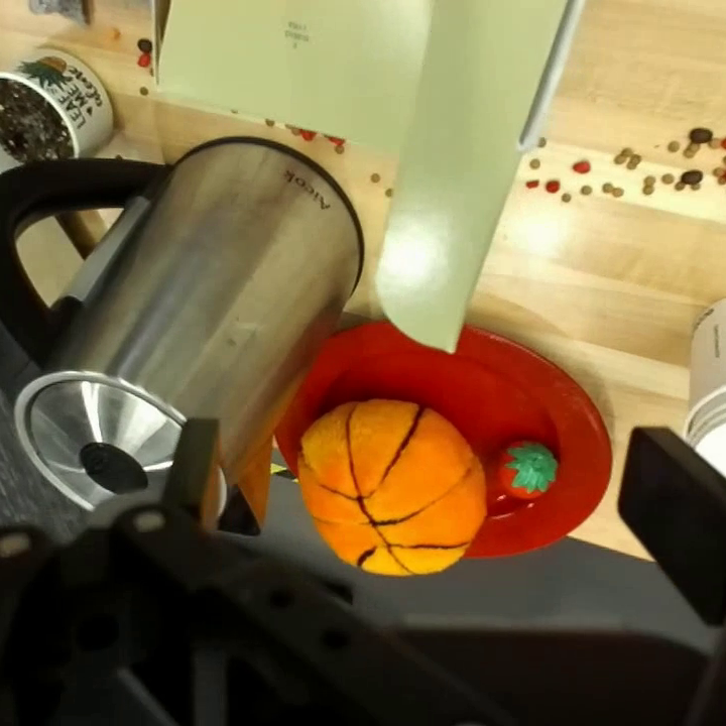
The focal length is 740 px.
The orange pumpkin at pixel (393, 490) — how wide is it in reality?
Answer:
roughly 13.7 centimeters
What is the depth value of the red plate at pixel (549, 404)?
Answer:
roughly 52.6 centimeters
